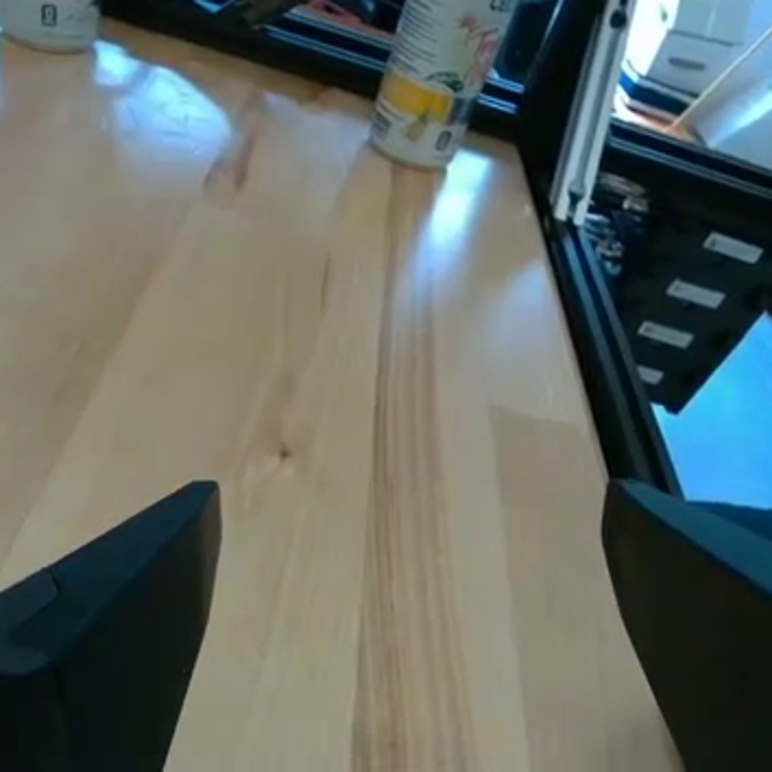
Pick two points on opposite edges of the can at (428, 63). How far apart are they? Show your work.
Real size ≈ 5.3 cm
Edge pixels: (393, 52), (482, 81)
Apparent size = √((482 - 393)² + (81 - 52)²) = 94 px
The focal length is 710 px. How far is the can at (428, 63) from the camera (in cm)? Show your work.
Depth = focal length · real size / apparent size = 710 · 5.3 / 94 = 40.0 cm
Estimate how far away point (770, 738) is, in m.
0.069
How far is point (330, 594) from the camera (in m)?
0.200
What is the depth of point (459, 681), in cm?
19.1
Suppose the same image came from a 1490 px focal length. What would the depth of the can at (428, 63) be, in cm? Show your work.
Depth = focal length · real size / apparent size = 1490 · 5.3 / 94 = 84.0 cm
